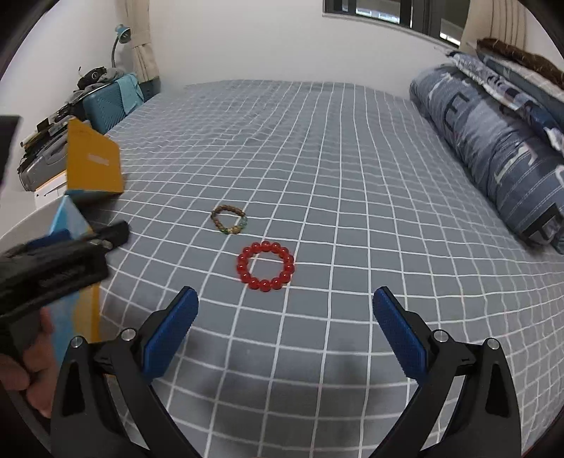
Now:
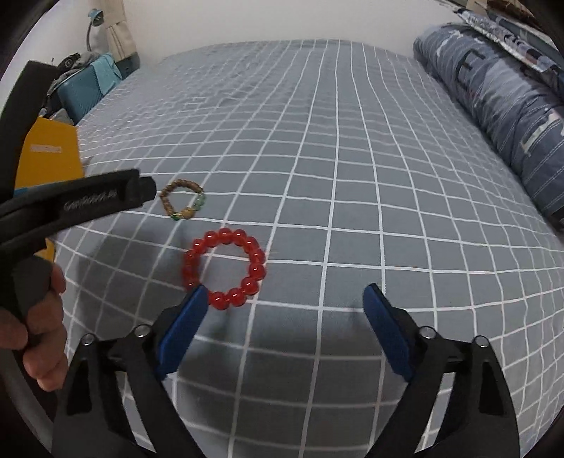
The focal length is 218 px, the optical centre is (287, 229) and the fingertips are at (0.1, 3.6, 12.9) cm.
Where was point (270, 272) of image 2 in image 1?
[297, 269]
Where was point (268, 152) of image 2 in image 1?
[290, 189]
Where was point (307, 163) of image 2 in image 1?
[318, 200]
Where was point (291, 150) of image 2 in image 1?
[307, 189]
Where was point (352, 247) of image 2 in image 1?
[350, 256]
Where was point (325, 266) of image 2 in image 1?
[332, 267]
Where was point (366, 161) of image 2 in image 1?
[361, 199]
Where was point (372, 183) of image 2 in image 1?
[365, 215]
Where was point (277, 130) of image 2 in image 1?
[295, 172]
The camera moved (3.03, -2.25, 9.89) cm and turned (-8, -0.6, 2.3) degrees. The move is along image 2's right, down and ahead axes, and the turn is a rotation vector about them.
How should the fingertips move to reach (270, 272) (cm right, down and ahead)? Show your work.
In image 1: (297, 269)
Lens distortion: small
Corrected for the turn = (297, 269) rotated by (8, 0.6, -2.3) degrees = (300, 238)
Parallax in y = 238 - 272 = -34 px
Pixels from centre = 238 - 229 = 9 px
Depth = (focal length · move down - pixels from centre · move ahead) / parallax = (218 · (-2.25) - 9 · 9.89) / (-34) = (-490.5 - 89.01) / (-34) = -579.51 / (-34) = 17.0 cm
Right of the camera = (x - centre x) · depth / focal length = (270 - 287) · 17.0 / 218 = -1.3 cm
Down from the camera = (y - centre y) · depth / focal length = (272 - 229) · 17.0 / 218 = 3.4 cm
From the fingertips = (right, down, depth) - fingertips = (-1.3, 3.4, 17.0) - (0.1, 3.6, 12.9) = (-1.4, -0.2, 4.1) cm
Between the fingers? no
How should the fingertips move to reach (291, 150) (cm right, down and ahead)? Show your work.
In image 1: (307, 189)
Lens distortion: small
Corrected for the turn = (307, 189) rotated by (8, 0.6, -2.3) degrees = (308, 156)
Parallax in x = 308 - 291 = 17 px
Pixels from centre = 308 - 287 = 21 px
Depth = (focal length · move right - pixels from centre · move ahead) / parallax = (218 · 3.03 - 21 · 9.89) / 17 = (660.54 - 207.69) / 17 = 452.85 / 17 = 26.6 cm
Right of the camera ≈ 0.5 cm
Down from the camera ≈ -10.0 cm
From the fingertips = (right, down, depth) - fingertips = (0.5, -10.0, 26.6) - (0.1, 3.6, 12.9) = (0.4, -13.6, 13.7) cm
Between the fingers? no
